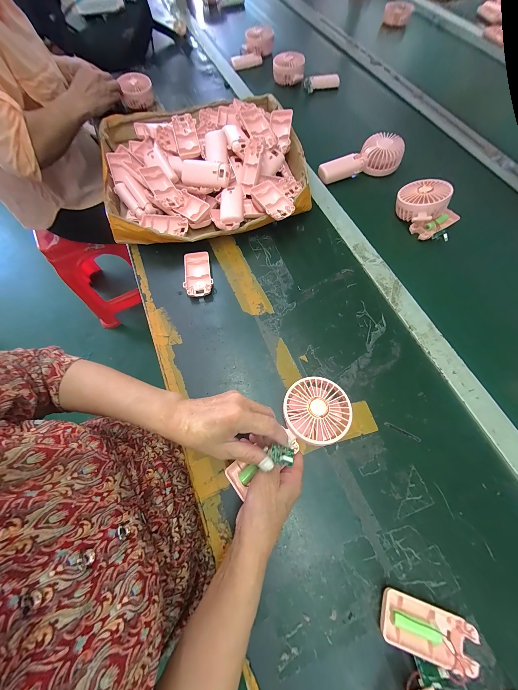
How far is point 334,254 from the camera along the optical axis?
474 mm

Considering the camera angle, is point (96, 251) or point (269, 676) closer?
point (269, 676)

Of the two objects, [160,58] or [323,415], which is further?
[160,58]

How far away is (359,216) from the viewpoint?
2.097ft

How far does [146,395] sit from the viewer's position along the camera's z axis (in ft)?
0.92

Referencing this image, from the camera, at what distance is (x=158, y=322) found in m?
0.42

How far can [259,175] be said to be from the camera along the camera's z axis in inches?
18.54

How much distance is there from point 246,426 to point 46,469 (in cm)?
17.2

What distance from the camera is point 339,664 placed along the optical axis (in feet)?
0.88

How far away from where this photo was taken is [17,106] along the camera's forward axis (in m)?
0.47

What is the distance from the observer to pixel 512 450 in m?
0.34

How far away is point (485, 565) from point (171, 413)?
407mm

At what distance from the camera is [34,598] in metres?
0.16

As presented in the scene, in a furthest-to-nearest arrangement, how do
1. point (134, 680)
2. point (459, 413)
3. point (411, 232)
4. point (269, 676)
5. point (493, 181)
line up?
point (493, 181) → point (411, 232) → point (459, 413) → point (269, 676) → point (134, 680)

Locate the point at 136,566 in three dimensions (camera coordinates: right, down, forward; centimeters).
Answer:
(-11.0, 19.7, 21.7)

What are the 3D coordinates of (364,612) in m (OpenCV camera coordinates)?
(0.118, 0.302, 0.280)

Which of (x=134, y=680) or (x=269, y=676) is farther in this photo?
(x=269, y=676)

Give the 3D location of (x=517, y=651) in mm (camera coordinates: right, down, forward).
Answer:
(275, 326, 268)

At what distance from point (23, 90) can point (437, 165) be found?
1.11 m

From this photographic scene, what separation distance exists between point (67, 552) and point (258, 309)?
36.0 cm

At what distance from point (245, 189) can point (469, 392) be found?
20.41 inches

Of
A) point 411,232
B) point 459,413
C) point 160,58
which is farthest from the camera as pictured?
point 160,58

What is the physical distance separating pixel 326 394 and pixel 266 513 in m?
0.16
